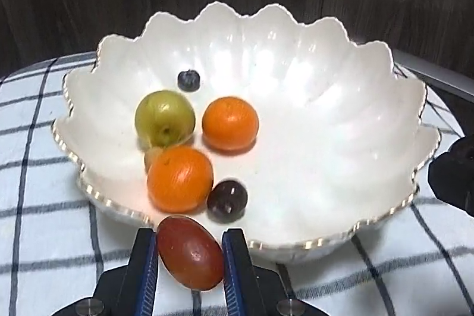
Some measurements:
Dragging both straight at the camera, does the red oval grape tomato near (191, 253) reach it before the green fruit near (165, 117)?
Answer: yes
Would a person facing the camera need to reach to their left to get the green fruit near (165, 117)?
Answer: no
